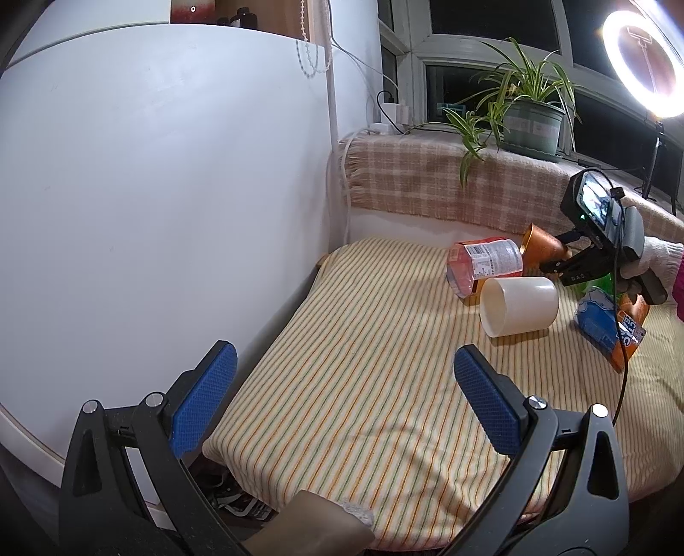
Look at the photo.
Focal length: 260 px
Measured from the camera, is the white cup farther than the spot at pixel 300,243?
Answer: Nope
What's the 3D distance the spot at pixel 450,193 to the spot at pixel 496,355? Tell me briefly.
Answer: ~11.0 inches
